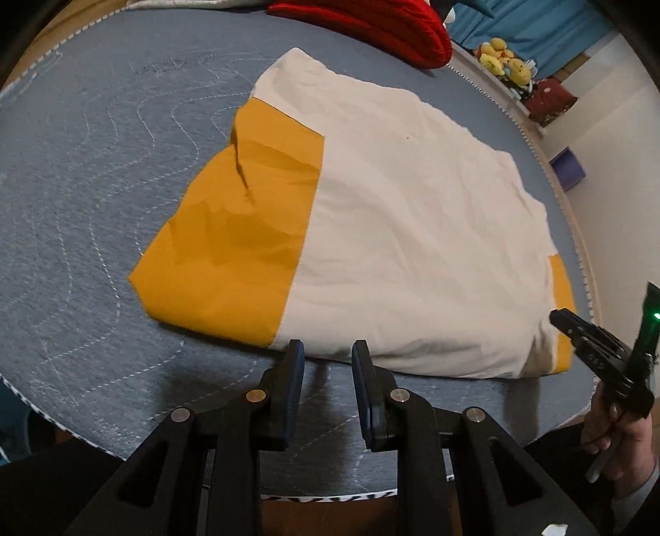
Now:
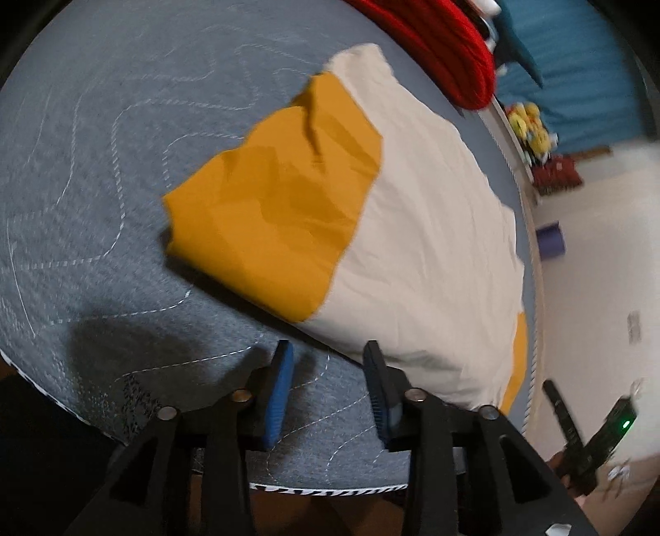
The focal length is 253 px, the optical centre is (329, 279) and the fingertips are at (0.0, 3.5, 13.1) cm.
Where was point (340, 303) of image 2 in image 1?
[302, 320]
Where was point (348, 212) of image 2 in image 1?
[291, 229]
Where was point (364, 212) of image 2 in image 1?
[310, 222]
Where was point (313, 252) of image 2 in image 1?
[265, 279]
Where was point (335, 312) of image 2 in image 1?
[298, 330]
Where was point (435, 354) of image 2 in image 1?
[436, 339]
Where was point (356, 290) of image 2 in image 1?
[318, 302]
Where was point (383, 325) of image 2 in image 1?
[361, 327]
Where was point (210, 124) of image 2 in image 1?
[166, 194]
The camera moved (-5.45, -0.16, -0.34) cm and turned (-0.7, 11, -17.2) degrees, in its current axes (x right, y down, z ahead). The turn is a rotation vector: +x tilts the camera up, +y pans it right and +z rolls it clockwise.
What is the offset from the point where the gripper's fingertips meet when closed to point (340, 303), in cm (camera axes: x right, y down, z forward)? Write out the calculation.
Match in image 1: (302, 320)
Lens distortion: small
Without the rotation = (302, 320) rotated by (0.7, -11, 17.2) degrees = (241, 301)
Disparity in x = 241 - 340 = -99 px
Pixels from centre = 241 - 329 = -88 px
Depth = (focal length * move right - pixels from centre * move ahead) / disparity = (253 * (-5.45) - (-88) * (-0.34)) / (-99) = (-1378.85 - 29.92) / (-99) = -1408.77 / (-99) = 14.2 cm
Right of the camera = (x - centre x) * depth / focal length = (340 - 329) * 14.2 / 253 = 0.6 cm
Down from the camera = (y - centre y) * depth / focal length = (303 - 279) * 14.2 / 253 = 1.3 cm
Offset = (right, down, depth) - fingertips = (0.6, 1.3, 14.2) - (0.0, 3.5, 13.1) = (0.6, -2.2, 1.1) cm
If I closed now, would that point be between the fingertips? no
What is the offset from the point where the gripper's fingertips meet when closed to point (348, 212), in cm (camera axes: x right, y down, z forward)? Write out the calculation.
Match in image 1: (291, 229)
Lens distortion: small
Without the rotation = (291, 229) rotated by (0.7, -11, 17.2) degrees = (258, 207)
Disparity in x = 258 - 348 = -90 px
Pixels from centre = 258 - 329 = -71 px
Depth = (focal length * move right - pixels from centre * move ahead) / disparity = (253 * (-5.45) - (-71) * (-0.34)) / (-90) = (-1378.85 - 24.14) / (-90) = -1402.99 / (-90) = 15.6 cm
Right of the camera ≈ 1.2 cm
Down from the camera ≈ -4.3 cm
Offset = (right, down, depth) - fingertips = (1.2, -4.3, 15.6) - (0.0, 3.5, 13.1) = (1.2, -7.8, 2.5) cm
If I closed now, would that point be between the fingertips? no
